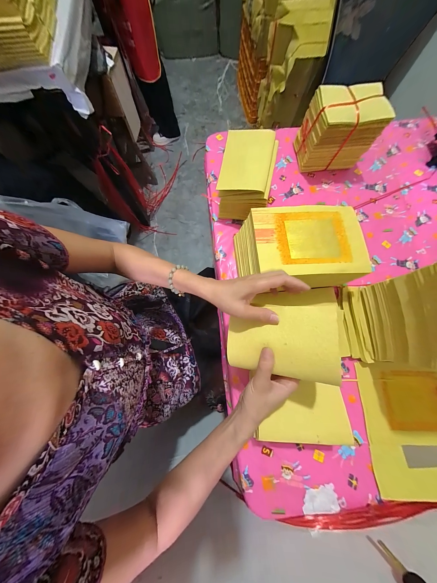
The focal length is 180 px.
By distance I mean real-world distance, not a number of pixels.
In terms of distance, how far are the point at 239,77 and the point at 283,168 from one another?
174.0 centimetres

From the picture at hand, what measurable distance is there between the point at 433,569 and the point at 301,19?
1782 mm

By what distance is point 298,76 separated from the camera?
965 millimetres

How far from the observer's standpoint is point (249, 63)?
1.330m

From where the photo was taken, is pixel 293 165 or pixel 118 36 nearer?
pixel 293 165

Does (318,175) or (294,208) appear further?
(318,175)

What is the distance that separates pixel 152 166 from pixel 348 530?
2027mm

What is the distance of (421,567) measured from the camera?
0.904ft

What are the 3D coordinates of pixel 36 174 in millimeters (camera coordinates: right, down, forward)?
(-1064, -681, 1074)

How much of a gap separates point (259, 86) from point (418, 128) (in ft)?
3.809

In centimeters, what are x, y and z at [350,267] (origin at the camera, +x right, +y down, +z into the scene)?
(26.1, -4.8, 36.3)

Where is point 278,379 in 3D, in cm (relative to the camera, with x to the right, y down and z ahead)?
(9.3, 13.7, 28.6)

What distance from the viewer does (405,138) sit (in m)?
0.580

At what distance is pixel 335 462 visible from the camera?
0.377m

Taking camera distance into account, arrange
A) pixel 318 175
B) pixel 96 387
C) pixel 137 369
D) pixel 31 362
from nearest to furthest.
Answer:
pixel 31 362
pixel 96 387
pixel 137 369
pixel 318 175

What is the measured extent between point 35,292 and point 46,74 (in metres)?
0.819

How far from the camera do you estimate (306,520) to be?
350 millimetres

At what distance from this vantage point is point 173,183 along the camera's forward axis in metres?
1.471

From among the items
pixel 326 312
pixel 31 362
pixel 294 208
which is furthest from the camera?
pixel 294 208

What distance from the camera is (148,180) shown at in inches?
55.03

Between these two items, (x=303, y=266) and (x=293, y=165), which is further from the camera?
(x=293, y=165)

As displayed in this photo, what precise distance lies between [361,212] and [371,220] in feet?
0.120

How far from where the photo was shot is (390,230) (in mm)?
515
